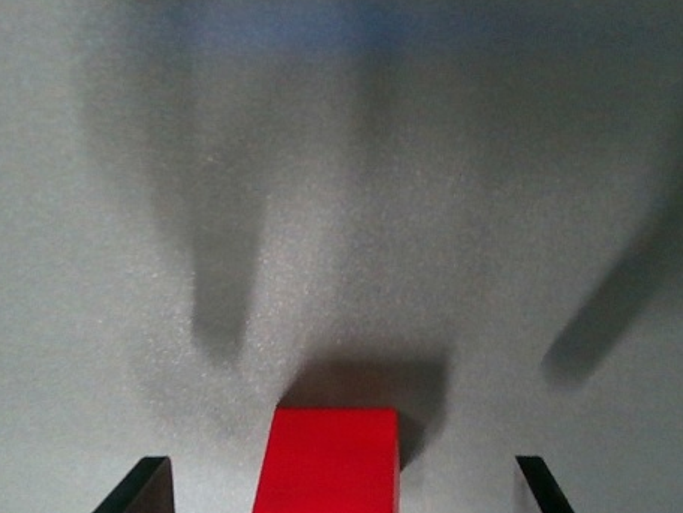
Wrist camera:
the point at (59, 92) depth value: 5 inches
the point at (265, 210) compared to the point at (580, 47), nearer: the point at (580, 47)
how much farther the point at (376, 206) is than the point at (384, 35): 1 inch
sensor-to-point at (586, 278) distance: 5 inches
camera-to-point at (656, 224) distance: 5 inches
